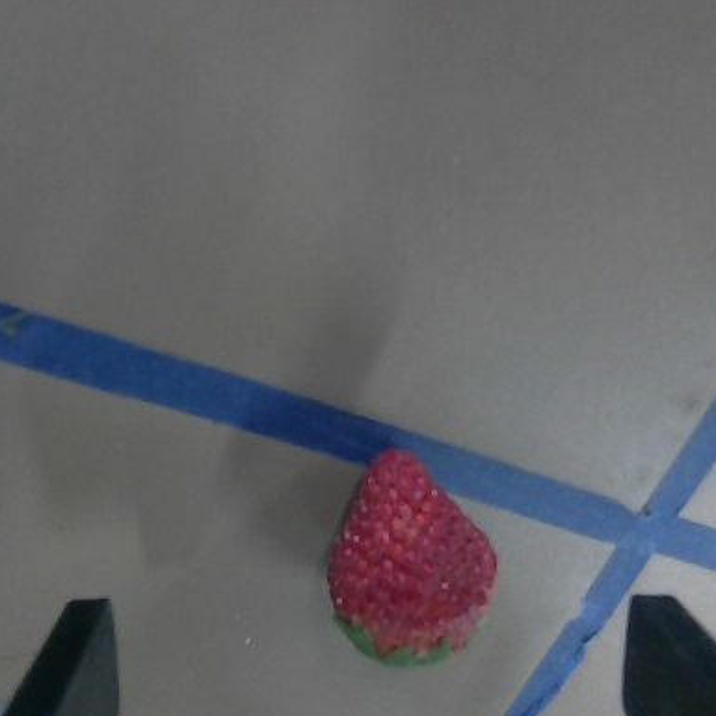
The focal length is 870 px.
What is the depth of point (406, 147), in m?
0.143
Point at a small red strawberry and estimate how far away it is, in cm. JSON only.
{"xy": [411, 577], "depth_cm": 15.3}
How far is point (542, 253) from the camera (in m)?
0.156
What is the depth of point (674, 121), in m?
0.150
